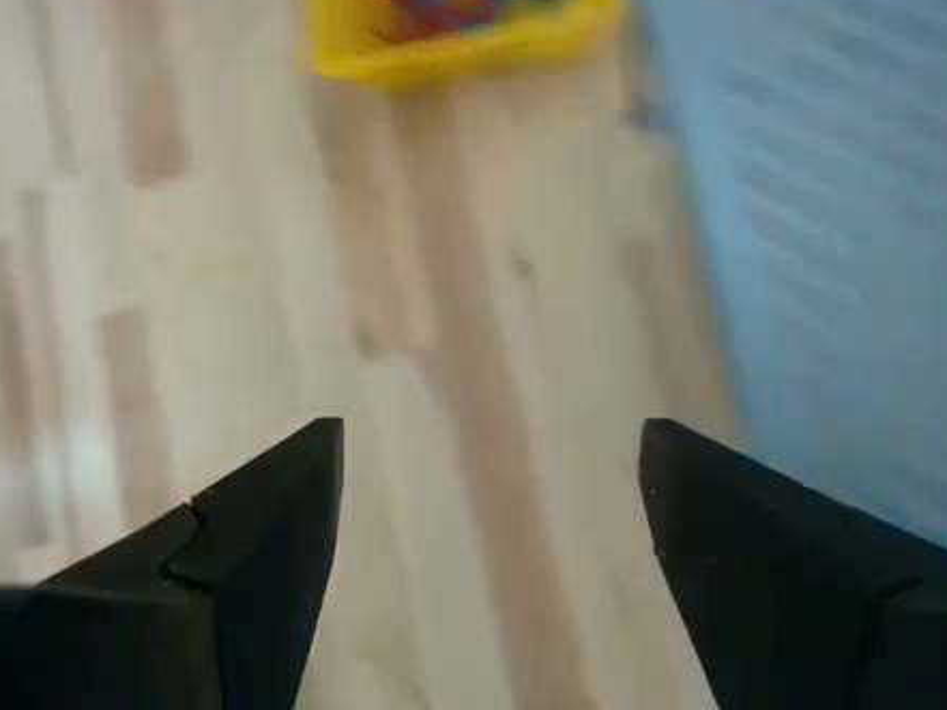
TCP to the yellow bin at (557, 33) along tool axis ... 26.5 cm
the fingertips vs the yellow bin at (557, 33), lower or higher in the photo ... lower
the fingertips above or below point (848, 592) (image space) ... above
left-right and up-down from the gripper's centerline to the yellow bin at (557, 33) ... right 5.1 cm, then up 7.1 cm
